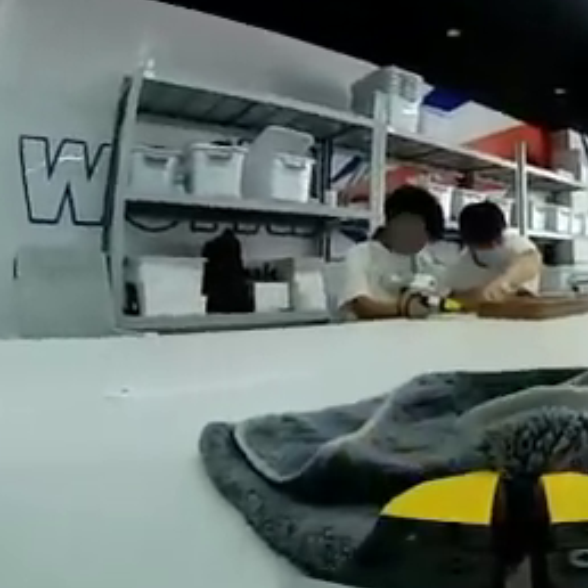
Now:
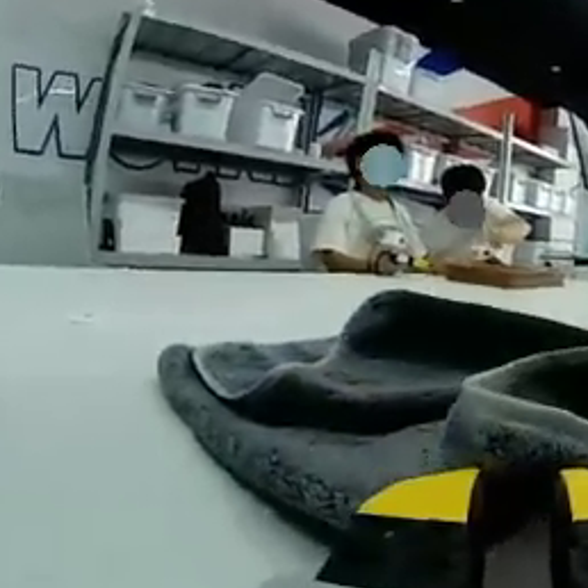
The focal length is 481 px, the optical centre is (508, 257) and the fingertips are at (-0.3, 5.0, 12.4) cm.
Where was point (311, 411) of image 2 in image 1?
[365, 488]
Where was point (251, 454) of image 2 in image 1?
[306, 534]
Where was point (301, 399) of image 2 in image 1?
[355, 477]
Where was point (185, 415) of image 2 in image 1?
[234, 499]
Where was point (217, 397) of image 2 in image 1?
[266, 480]
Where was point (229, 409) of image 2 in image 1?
[280, 492]
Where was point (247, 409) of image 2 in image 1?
[299, 490]
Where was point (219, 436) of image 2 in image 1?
[273, 520]
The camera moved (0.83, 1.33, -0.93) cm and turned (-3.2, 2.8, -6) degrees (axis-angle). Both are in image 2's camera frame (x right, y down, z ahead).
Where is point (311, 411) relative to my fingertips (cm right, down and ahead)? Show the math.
Match in image 1: (365, 488)
Lens distortion: too large to triangulate
Estimated depth ≈ 22.2 cm
Right of the camera ≈ -10.1 cm
Down from the camera ≈ 7.8 cm
Offset = (right, down, depth) − fingertips = (-10.1, 7.8, 22.2) − (-0.3, 5.0, 12.4) = (-9.8, 2.8, 9.8) cm
Between the fingers? no
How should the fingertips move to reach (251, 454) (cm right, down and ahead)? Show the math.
Match in image 1: (306, 534)
Lens distortion: too large to triangulate
Estimated depth ≈ 17.9 cm
Right of the camera ≈ -11.4 cm
Down from the camera ≈ 8.8 cm
Offset = (right, down, depth) − fingertips = (-11.4, 8.8, 17.9) − (-0.3, 5.0, 12.4) = (-11.1, 3.8, 5.5) cm
Between the fingers? no
